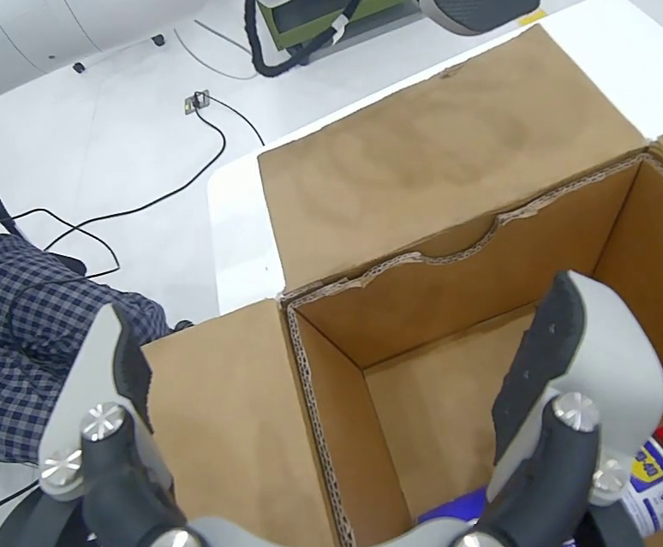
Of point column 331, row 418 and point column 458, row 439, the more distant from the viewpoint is point column 458, row 439.
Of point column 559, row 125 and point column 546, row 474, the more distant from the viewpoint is point column 559, row 125.
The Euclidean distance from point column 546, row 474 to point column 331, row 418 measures 187 mm.
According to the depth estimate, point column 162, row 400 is 243 mm from the camera.
